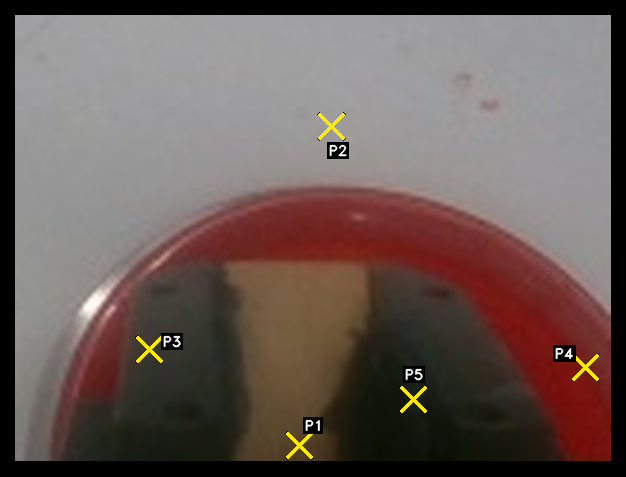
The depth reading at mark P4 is 13 cm.
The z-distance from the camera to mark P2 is 16 cm.
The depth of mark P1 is 9 cm.
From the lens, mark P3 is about 8 cm away.
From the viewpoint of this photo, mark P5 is 8 cm away.
